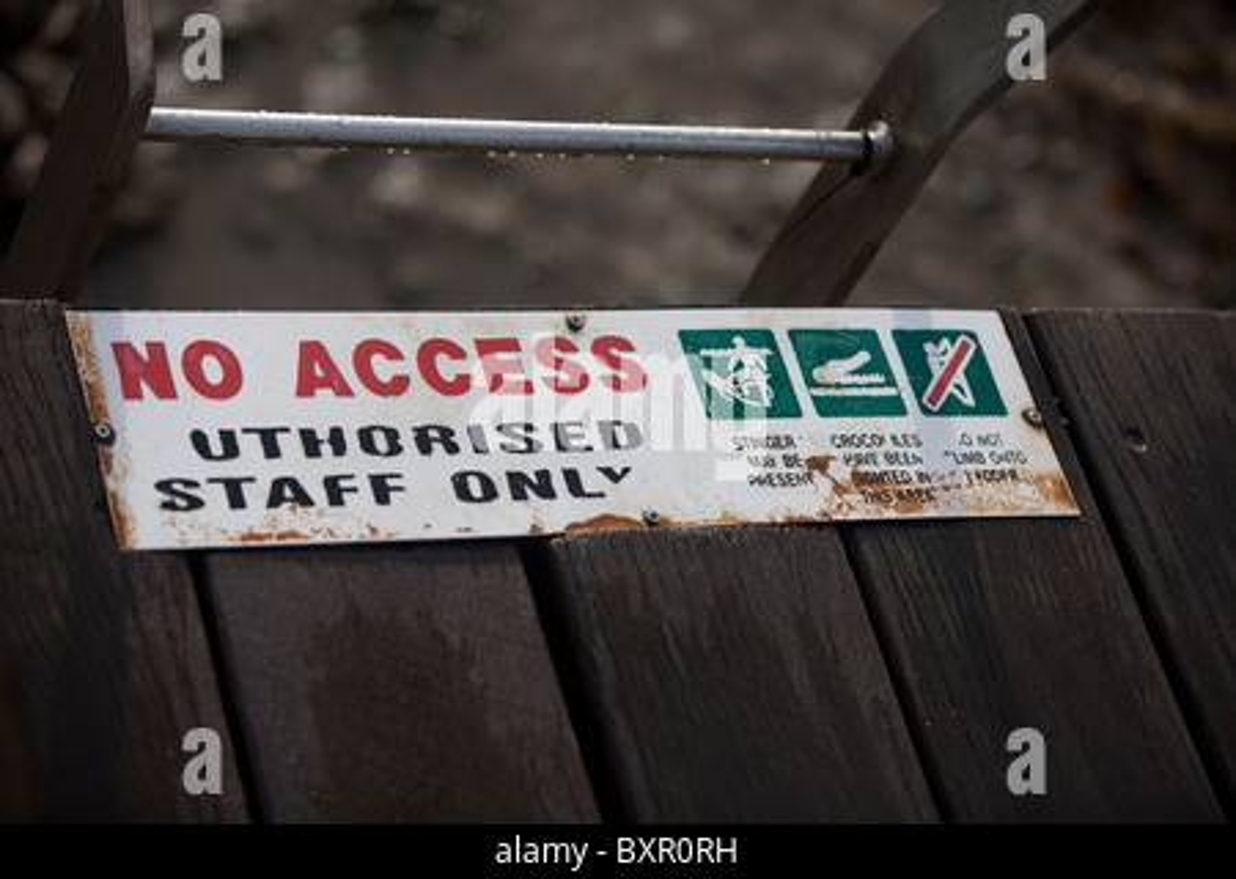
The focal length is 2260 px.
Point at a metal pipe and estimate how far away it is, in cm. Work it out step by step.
Location: (512, 135)
Edge pixels: (149, 124), (880, 146)
Span in pixels = √((880 - 149)² + (146 - 124)²) = 731 px
Actual span ≈ 44.0 cm
Distance = focal length × actual span / span in pixels = 2260 × 44.0 / 731 = 136.0 cm
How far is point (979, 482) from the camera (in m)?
1.309
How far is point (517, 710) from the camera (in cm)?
116.4
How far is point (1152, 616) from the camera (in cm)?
129.7
